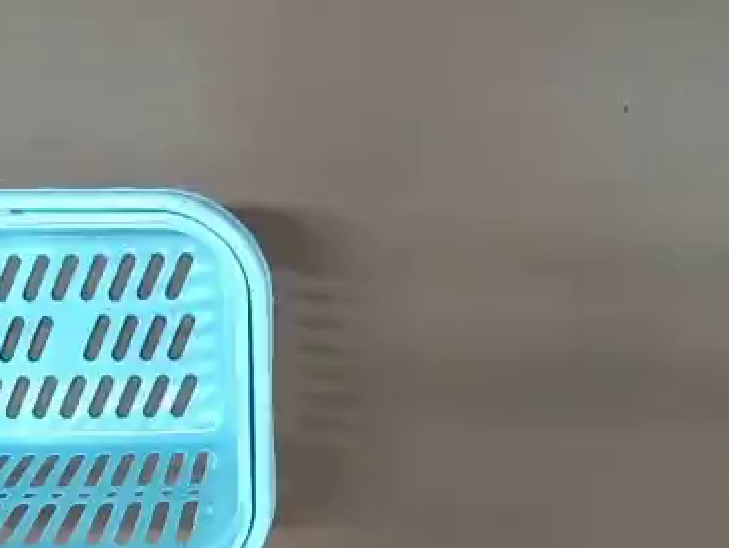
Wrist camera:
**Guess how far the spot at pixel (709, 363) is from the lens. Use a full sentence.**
Along the camera's viewing axis, the spot at pixel (709, 363) is 634 millimetres out.

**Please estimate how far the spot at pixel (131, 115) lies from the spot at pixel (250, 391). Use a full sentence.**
From the spot at pixel (131, 115) to the spot at pixel (250, 391) it is 256 millimetres.

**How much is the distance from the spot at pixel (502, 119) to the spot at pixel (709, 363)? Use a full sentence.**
The spot at pixel (709, 363) lies at a distance from the spot at pixel (502, 119) of about 254 millimetres.

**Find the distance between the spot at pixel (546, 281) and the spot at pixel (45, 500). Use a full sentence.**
Measured in 3D, the distance from the spot at pixel (546, 281) to the spot at pixel (45, 500) is 400 millimetres.

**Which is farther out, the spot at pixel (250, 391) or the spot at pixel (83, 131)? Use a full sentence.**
Comparing how far the spot at pixel (250, 391) and the spot at pixel (83, 131) are from the camera, the farther is the spot at pixel (83, 131).

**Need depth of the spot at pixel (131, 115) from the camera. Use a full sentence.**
The distance between the lens and the spot at pixel (131, 115) is 568 millimetres.

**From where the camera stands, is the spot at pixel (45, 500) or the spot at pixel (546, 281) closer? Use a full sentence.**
Of the two, the spot at pixel (45, 500) and the spot at pixel (546, 281), the one nearest the camera is the spot at pixel (45, 500).

